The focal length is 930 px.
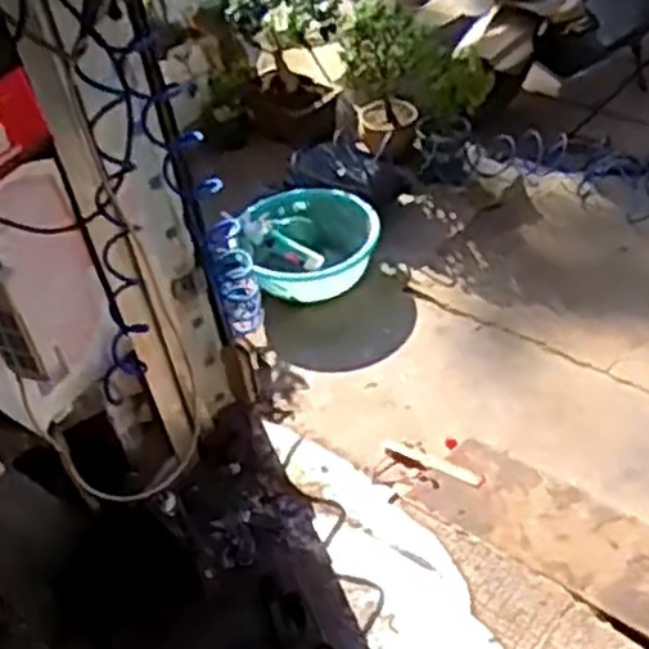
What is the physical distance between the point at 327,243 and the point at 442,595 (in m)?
1.133

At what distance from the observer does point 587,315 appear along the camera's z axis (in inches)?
94.18

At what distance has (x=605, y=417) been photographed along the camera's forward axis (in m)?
1.992

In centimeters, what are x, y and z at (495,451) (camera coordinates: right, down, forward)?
(35.8, 26.7, 193.1)

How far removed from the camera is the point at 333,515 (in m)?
1.819

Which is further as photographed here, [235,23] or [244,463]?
[235,23]

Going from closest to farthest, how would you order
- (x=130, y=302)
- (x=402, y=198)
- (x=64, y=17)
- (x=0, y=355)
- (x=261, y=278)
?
(x=64, y=17), (x=0, y=355), (x=130, y=302), (x=261, y=278), (x=402, y=198)

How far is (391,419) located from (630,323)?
2.273 ft

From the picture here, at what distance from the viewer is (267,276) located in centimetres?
230.2

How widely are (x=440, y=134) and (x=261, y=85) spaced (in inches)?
22.90

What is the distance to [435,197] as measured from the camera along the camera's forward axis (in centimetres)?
266.3

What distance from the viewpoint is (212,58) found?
2796 millimetres

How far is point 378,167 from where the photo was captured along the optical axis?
2.624 meters

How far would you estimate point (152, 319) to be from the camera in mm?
1560

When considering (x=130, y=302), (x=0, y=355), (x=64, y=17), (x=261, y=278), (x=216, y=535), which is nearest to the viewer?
(x=64, y=17)

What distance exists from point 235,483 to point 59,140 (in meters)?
0.827

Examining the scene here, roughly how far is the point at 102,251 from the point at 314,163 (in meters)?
1.275

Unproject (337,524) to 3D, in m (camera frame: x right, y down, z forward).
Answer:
(0.025, 0.389, 1.795)

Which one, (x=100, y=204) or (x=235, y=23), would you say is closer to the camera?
(x=100, y=204)

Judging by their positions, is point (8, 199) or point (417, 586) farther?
point (417, 586)

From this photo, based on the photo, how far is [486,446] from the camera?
194.1 cm

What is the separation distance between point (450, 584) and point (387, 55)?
64.43 inches

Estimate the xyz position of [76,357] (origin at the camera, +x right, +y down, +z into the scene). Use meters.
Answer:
(-0.403, 0.055, 1.541)
